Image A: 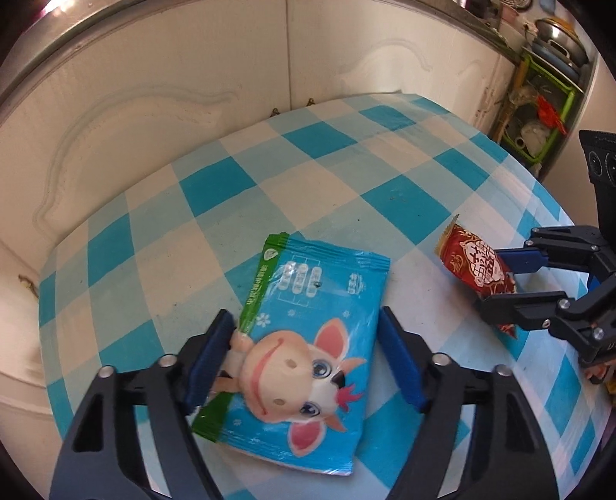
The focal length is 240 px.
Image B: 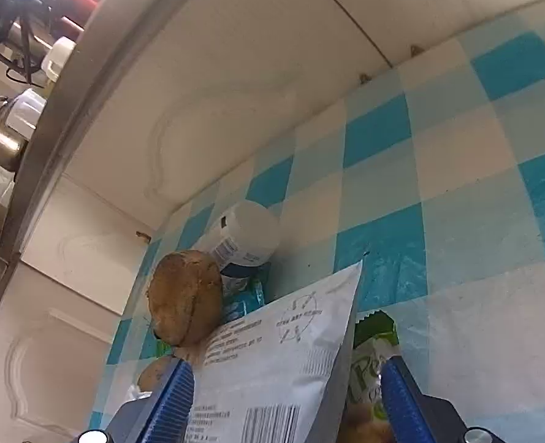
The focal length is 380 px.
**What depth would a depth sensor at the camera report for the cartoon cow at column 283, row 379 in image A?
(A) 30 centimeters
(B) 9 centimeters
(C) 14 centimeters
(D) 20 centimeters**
(B) 9 centimeters

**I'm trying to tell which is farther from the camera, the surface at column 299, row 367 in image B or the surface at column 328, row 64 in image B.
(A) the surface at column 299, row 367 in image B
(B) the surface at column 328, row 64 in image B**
(B) the surface at column 328, row 64 in image B

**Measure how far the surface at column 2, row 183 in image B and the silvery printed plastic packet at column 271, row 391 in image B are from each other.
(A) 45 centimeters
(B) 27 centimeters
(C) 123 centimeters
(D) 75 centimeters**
(C) 123 centimeters

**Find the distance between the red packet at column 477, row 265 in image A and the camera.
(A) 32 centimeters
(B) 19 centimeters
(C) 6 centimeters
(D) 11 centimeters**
(D) 11 centimeters

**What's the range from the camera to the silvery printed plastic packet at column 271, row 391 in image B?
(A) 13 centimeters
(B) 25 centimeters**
(A) 13 centimeters

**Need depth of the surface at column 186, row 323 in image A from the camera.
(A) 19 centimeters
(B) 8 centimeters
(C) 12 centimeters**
(C) 12 centimeters

